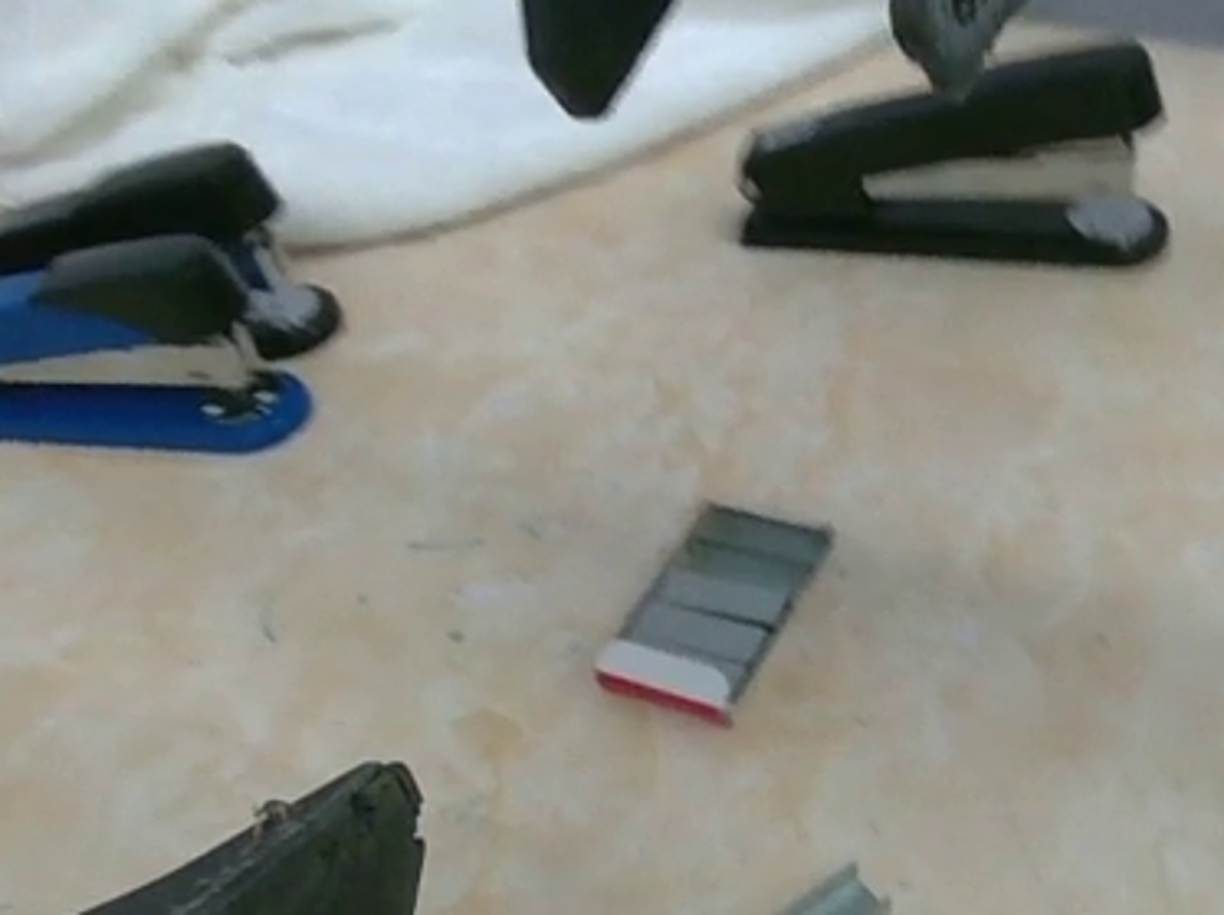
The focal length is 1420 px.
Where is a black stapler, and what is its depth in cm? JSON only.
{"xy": [979, 175], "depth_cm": 49.3}
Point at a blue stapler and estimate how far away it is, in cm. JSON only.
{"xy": [90, 349], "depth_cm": 44.8}
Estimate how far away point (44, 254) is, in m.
0.479
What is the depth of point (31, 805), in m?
0.371
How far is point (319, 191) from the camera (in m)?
0.530
